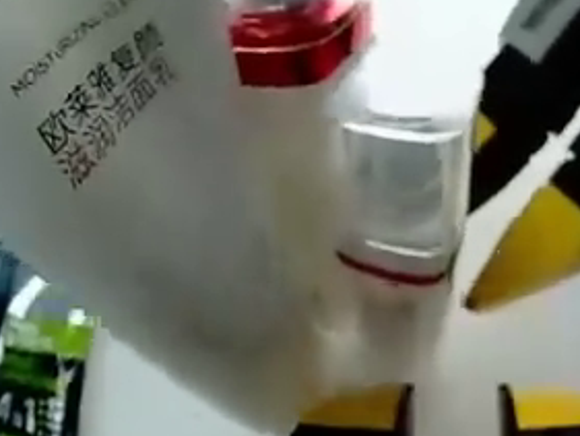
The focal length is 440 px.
Given the point at [475, 244] and the point at [496, 81], the farther one from the lens is the point at [475, 244].
The photo places the point at [349, 46] at a depth of 8.5 centimetres.
Going straight from the point at [475, 244] to the point at [219, 211] covers 15.2 centimetres.
From where the picture was taken, the point at [223, 339] is about 8.1 centimetres away.
Measured point to point, the point at [539, 50] and the point at [496, 81] are 1.6 centimetres apart.
The point at [508, 85] is at a depth of 10.8 centimetres.
Of the pair the point at [219, 211] and the point at [539, 50], the one farther out is the point at [539, 50].
The vector from the point at [223, 339] to the point at [349, 46] has a length of 6.2 centimetres.
